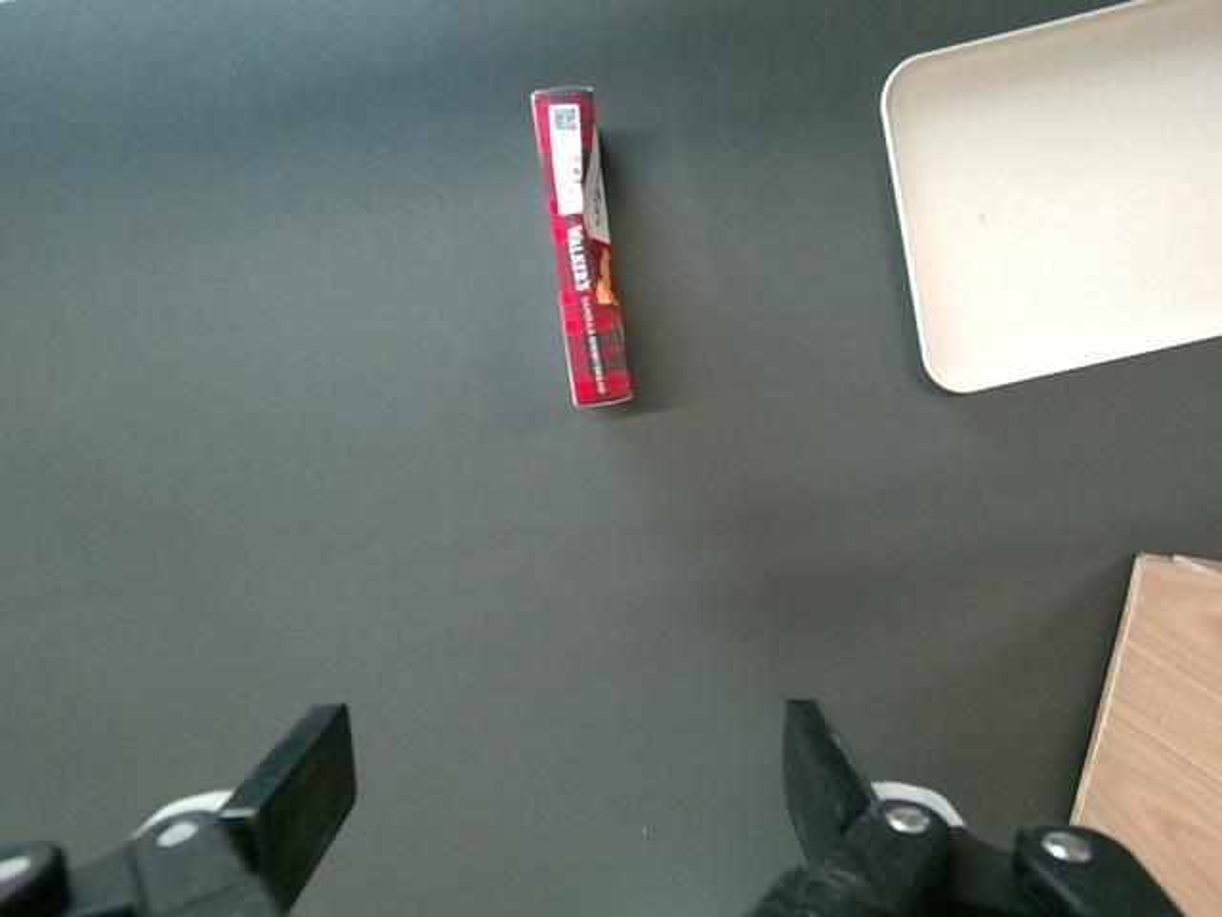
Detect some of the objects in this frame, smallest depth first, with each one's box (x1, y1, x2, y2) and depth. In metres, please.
red Walkers shortbread box: [531, 88, 632, 407], 0.495 m
beige rectangular tray: [882, 0, 1222, 392], 0.586 m

